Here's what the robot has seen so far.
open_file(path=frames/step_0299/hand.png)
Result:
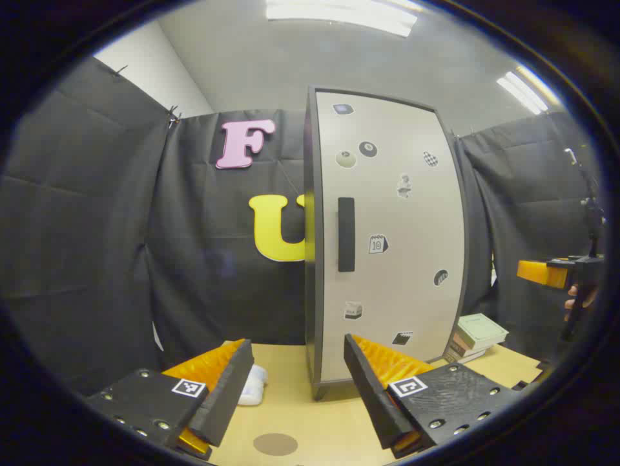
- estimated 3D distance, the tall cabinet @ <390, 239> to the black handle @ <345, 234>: 10 cm
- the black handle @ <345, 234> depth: 37 cm
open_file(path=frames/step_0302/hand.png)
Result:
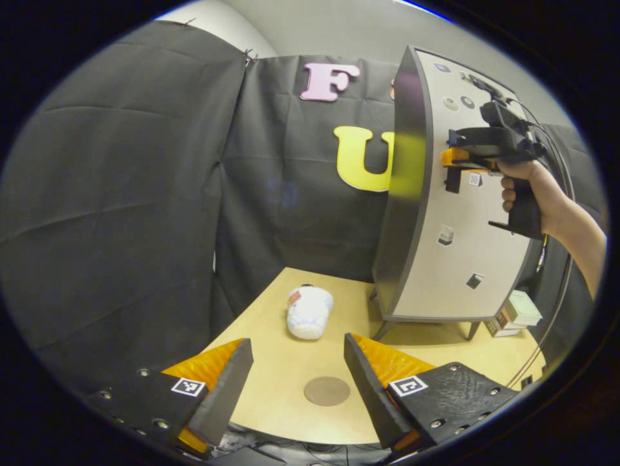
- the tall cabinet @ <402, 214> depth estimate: 48 cm
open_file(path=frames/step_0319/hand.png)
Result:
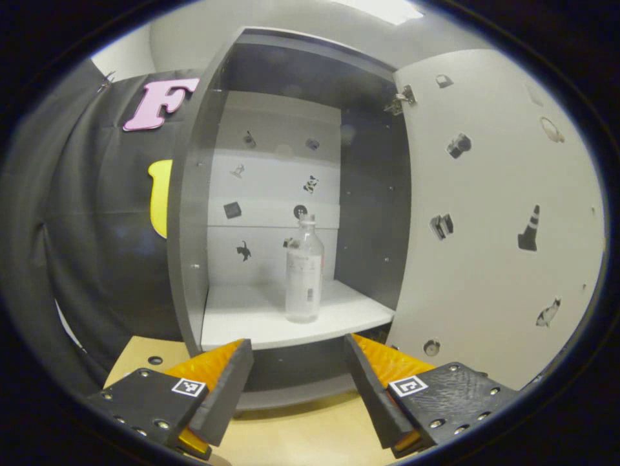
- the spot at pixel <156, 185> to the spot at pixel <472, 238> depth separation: 30 cm
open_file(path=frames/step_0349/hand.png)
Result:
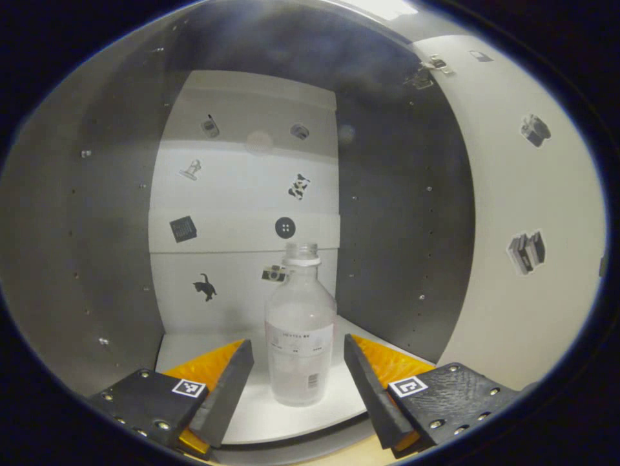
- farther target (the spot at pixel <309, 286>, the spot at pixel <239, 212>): the spot at pixel <239, 212>
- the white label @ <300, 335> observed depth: 13 cm
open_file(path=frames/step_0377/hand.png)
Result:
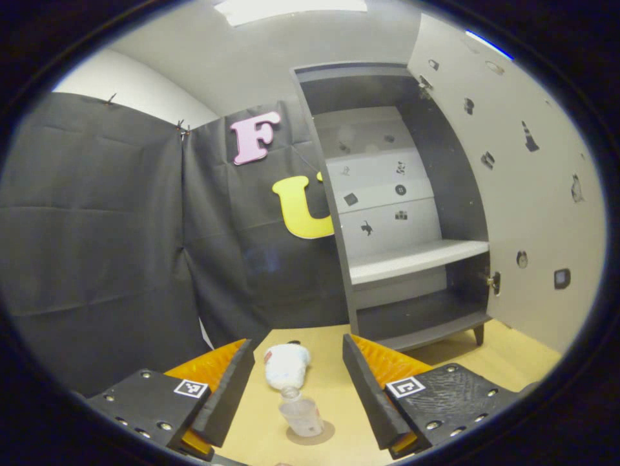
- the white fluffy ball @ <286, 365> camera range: 41 cm
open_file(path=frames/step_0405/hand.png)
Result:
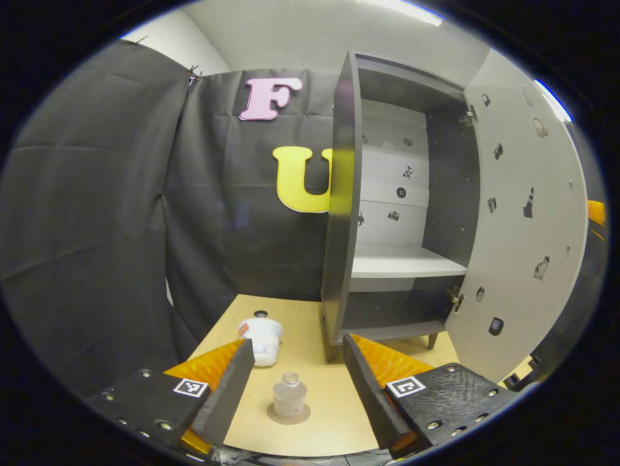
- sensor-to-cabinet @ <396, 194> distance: 68 cm
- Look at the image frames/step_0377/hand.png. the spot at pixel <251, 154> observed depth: 93 cm
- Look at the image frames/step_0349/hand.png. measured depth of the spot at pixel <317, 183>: 40 cm
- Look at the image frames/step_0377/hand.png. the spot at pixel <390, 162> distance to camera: 66 cm
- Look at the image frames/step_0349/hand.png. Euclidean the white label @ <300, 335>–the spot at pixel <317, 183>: 33 cm
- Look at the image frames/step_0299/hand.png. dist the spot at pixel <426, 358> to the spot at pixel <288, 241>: 70 cm
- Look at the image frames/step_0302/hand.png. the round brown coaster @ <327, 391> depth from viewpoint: 32 cm
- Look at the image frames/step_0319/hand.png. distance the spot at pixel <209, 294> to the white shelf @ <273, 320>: 18 cm
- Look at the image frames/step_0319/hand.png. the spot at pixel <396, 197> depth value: 38 cm
